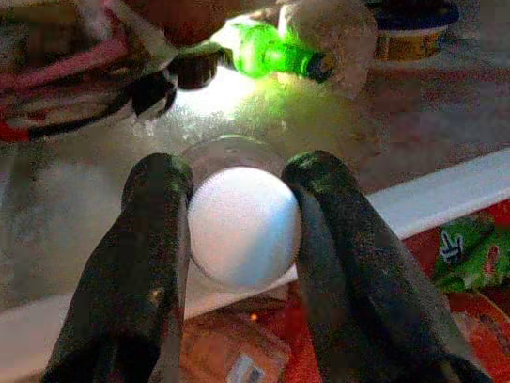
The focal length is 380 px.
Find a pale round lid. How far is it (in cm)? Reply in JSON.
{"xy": [243, 211], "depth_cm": 8.7}
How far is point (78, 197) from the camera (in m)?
0.286
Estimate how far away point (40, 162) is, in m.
0.332
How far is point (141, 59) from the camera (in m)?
0.366
